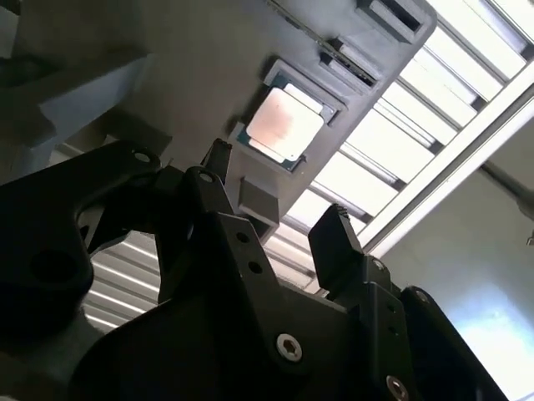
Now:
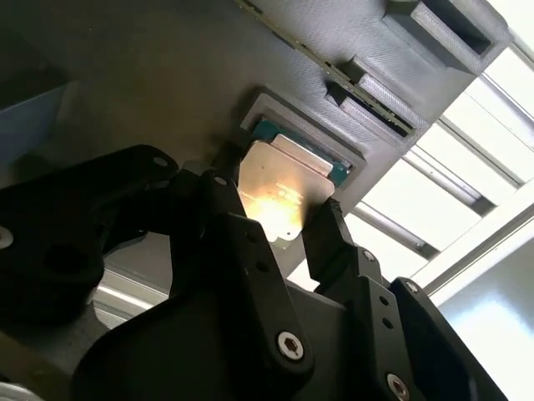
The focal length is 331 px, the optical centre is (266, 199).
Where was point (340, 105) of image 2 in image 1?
[328, 67]
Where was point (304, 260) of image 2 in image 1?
[305, 190]
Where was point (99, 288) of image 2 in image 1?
hidden
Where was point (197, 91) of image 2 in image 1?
[233, 59]
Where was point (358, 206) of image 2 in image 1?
[344, 147]
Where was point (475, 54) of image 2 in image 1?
[410, 31]
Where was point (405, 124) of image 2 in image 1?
[370, 77]
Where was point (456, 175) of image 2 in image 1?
[414, 122]
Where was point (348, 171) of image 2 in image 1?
[335, 114]
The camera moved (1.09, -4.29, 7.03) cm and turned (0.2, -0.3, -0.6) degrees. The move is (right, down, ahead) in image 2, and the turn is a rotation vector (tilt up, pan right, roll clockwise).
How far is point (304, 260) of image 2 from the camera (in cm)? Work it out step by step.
In image 1: (305, 190)
Lens distortion: small
Corrected for the turn = (305, 190) rotated by (-0.2, 0.3, 0.6) degrees = (307, 192)
Parallax in y = 192 - 260 = -68 px
Pixels from centre = 192 - 199 = -7 px
Depth = (focal length · move down - pixels from centre · move ahead) / parallax = (331 · (-4.29) - (-7) · 7.03) / (-68) = (-1419.99 - (-49.21)) / (-68) = -1370.78 / (-68) = 20.2 cm
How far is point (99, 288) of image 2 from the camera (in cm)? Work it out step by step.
In image 1: hidden, so can't triangulate
Depth ≈ 21.5 cm
